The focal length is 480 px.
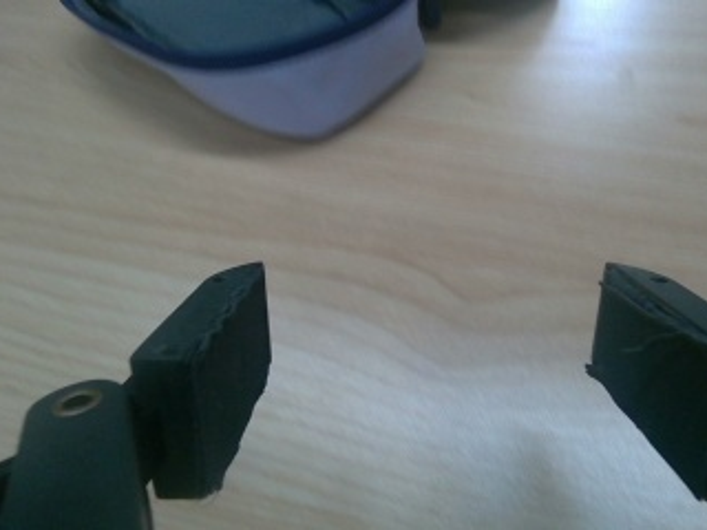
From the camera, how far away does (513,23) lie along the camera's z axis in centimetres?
25.0

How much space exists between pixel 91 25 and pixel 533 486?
26.8cm

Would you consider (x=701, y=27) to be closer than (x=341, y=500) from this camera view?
No

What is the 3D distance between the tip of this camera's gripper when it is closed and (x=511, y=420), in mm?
54

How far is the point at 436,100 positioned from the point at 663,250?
0.118 m

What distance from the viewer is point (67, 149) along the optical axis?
24.4 cm

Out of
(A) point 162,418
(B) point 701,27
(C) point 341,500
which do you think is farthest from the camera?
(B) point 701,27

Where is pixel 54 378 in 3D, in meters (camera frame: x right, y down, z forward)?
(-0.100, 0.038, 0.169)

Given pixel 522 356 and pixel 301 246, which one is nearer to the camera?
pixel 522 356

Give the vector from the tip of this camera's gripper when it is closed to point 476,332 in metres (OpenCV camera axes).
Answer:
(0.022, 0.015, 0.042)

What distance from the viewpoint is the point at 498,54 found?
0.236 meters

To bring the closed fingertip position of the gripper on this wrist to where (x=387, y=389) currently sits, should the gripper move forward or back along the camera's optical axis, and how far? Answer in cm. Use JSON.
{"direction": "forward", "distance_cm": 3.6}

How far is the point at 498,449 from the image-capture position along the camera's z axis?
132mm

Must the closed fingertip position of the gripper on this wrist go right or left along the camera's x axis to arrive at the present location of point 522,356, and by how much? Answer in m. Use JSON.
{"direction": "right", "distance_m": 0.035}

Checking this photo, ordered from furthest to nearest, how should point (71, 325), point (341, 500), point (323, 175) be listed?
point (323, 175) → point (71, 325) → point (341, 500)

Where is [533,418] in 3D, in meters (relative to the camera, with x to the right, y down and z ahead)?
(0.052, 0.044, 0.135)

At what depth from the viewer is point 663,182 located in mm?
175

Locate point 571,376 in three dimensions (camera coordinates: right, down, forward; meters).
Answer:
(0.066, 0.034, 0.140)

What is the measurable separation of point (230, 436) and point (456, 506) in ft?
0.248

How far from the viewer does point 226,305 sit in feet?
0.274

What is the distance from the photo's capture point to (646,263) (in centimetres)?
15.7

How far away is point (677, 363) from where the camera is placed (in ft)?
0.232

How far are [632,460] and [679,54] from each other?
0.197 metres

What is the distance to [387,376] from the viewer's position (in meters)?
0.150

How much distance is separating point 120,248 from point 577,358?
0.175m

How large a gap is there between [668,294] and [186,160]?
20.3 centimetres

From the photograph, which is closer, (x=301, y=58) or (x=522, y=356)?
(x=522, y=356)
